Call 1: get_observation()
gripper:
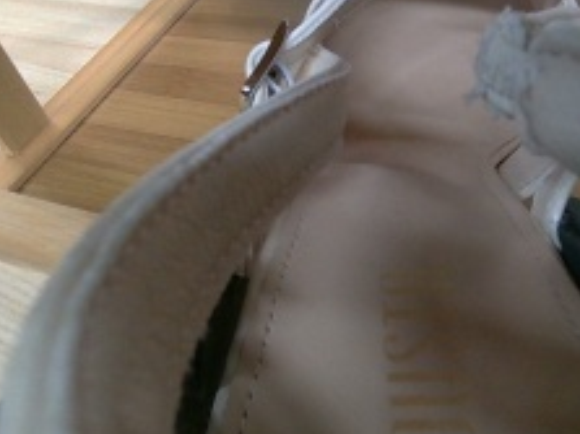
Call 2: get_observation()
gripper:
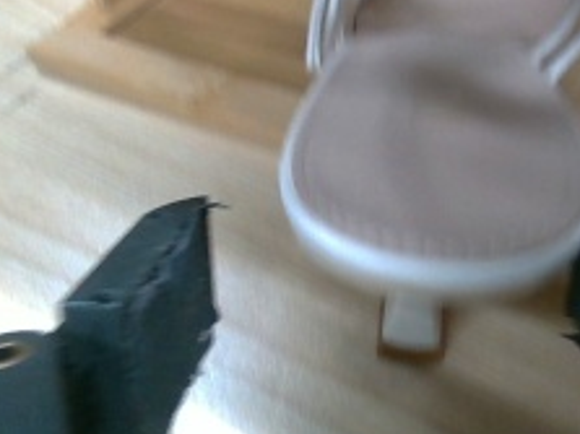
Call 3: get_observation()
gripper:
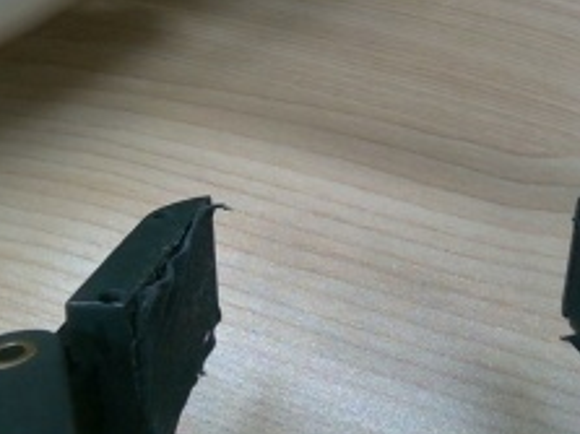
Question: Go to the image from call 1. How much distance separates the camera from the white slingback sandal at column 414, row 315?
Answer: The camera sees the white slingback sandal at column 414, row 315 at a depth of 7 centimetres.

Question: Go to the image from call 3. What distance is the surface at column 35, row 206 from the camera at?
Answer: Along the camera's viewing axis, the surface at column 35, row 206 is 16 centimetres out.

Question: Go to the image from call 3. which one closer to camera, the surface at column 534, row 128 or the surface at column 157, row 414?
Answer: Comparing how far the surface at column 534, row 128 and the surface at column 157, row 414 are from the camera, the nearer is the surface at column 157, row 414.

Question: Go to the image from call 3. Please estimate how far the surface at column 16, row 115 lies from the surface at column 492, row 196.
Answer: The surface at column 16, row 115 and the surface at column 492, row 196 are 15 centimetres apart.

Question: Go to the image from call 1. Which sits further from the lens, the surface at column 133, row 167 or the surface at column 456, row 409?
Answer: Between the surface at column 456, row 409 and the surface at column 133, row 167, the greater distance from the camera belongs to the surface at column 133, row 167.

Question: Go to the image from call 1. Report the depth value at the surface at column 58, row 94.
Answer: From the lens, the surface at column 58, row 94 is about 24 centimetres away.

